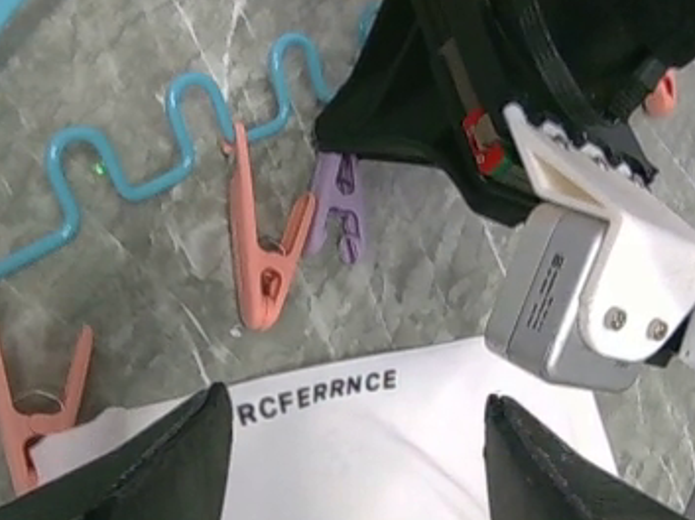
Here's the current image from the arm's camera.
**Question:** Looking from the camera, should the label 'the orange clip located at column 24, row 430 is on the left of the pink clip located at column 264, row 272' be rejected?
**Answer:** No.

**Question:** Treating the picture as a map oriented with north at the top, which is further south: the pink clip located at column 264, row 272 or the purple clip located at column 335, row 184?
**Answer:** The pink clip.

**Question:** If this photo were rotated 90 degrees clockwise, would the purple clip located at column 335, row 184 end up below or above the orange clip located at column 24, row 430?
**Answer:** Below.

